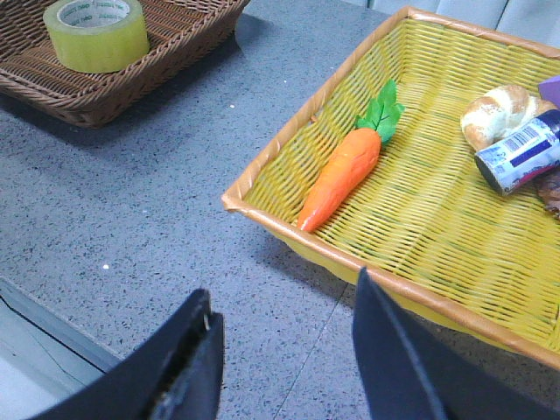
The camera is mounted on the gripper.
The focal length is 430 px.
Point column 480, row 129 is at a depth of 43 cm.
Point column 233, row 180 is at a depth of 43 cm.
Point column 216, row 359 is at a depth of 11 cm.
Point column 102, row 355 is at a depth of 31 cm.
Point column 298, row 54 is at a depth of 59 cm.
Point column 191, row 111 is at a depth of 50 cm.
